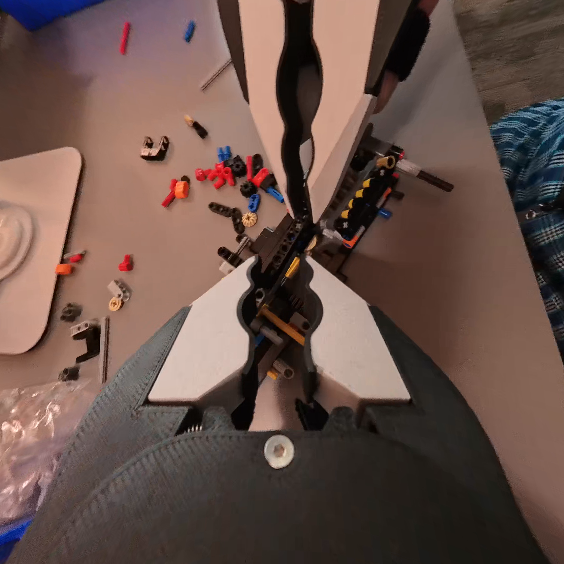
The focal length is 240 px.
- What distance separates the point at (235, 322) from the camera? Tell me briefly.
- 8.7 centimetres.
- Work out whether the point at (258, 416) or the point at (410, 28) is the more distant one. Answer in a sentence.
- The farther one is the point at (258, 416).
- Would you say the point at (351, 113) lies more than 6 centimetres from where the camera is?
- yes
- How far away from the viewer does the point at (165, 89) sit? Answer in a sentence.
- The depth is 26.5 centimetres.
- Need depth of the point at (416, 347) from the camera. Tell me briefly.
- Approximately 7.7 centimetres.
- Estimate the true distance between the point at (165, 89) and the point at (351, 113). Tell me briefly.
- Looks like 26.3 centimetres.
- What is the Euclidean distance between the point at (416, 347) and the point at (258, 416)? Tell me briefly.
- approx 13.2 centimetres
